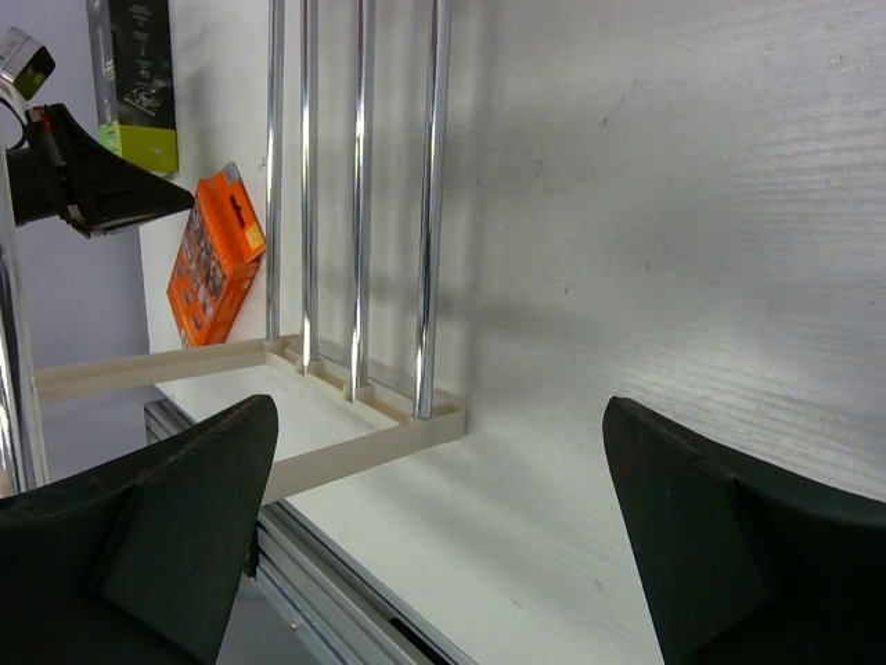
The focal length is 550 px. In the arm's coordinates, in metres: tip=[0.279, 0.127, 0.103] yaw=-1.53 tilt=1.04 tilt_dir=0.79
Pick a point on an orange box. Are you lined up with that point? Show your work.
Orange box: at (223, 241)
Going straight down, the gripper lands at: (625, 348)
Error right in the image ≈ -0.358 m
Error up in the image ≈ 0.035 m
Image right, in the arm's axes = (cos(yaw), sin(yaw)) = (cos(-1.53), sin(-1.53)) = (0.041, -0.999)
Image up, in the arm's axes = (-sin(yaw), cos(yaw)) = (0.999, 0.041)
Move = error right · image right + error up · image up = -0.358 · (0.041, -0.999) + 0.035 · (0.999, 0.041) = (0.020, 0.359) m
Goal = tip + move = (0.279, 0.127) + (0.020, 0.359) = (0.299, 0.486) m
Distance to move = √(0.020² + 0.359²) = 0.360 m
Lined up (within 0.02 m)? 0.360 ≥ 0.02, so no
